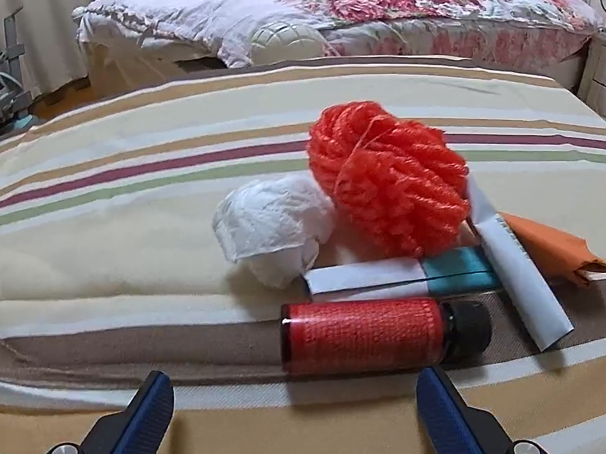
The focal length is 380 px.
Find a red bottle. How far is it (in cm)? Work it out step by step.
Pixel: (366, 335)
Edges: (385, 300), (388, 373)
Size in the image = √((388 - 385)² + (373 - 300)²) = 73 px
Actual size ≈ 2.4 cm
Distance = focal length × actual size / size in the image = 380 × 2.4 / 73 = 12.5 cm
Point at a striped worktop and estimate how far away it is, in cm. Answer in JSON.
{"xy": [41, 244], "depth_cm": 18.4}
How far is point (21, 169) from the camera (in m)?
0.247
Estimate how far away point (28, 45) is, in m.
1.685
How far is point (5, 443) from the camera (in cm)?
11.3
